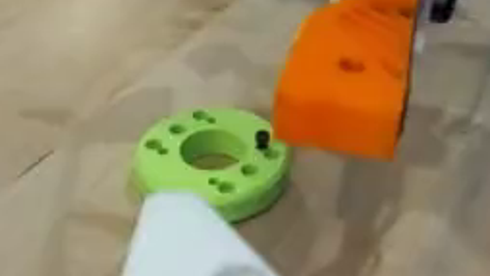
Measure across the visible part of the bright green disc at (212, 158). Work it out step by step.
Real size ≈ 8.9 cm
Edges: (144, 136), (283, 181)
Size in the image = √((283 - 144)² + (181 - 136)²) = 146 px
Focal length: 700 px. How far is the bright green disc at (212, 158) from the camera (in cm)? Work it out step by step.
Depth = focal length × real size / size in the image = 700 × 8.9 / 146 = 42.7 cm
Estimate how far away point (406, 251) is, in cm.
38.3
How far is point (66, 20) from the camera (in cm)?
56.0
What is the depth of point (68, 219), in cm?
38.6
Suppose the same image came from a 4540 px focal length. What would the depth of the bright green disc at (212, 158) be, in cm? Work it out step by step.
Depth = focal length × real size / size in the image = 4540 × 8.9 / 146 = 276.8 cm
